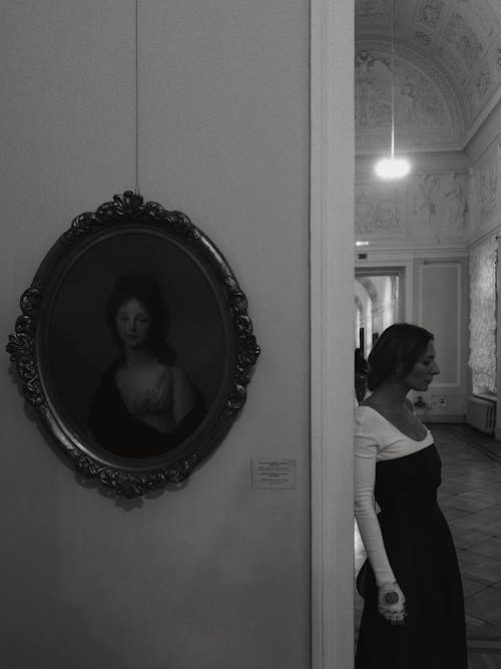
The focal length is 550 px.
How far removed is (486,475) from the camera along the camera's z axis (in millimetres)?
7926

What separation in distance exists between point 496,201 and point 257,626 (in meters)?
11.0

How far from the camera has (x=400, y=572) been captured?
2441 mm

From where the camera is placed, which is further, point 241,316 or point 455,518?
point 455,518

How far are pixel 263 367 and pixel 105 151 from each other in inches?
43.4

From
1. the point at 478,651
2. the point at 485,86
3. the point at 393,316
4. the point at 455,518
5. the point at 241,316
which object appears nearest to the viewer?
the point at 241,316

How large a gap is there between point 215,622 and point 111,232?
5.34ft

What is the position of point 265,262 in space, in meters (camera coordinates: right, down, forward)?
(0.06, -0.29, 2.18)

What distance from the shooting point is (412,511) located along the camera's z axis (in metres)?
2.48

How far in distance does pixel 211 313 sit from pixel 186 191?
1.67 ft

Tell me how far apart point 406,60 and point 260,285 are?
13191mm

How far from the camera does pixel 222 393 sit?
84.1 inches

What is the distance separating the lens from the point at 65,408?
7.42ft

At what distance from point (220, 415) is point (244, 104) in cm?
123

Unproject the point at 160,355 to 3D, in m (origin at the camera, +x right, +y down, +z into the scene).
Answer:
(-0.36, 0.08, 2.19)

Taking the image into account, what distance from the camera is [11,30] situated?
231 centimetres

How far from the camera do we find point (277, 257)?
2172 mm

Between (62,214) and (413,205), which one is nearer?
(62,214)

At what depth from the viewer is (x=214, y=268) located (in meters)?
2.14

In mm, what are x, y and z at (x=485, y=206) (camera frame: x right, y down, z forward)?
(5156, -2814, 12008)

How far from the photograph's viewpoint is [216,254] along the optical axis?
7.00 ft

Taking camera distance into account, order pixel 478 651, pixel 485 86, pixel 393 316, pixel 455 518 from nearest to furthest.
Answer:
pixel 478 651 → pixel 455 518 → pixel 485 86 → pixel 393 316
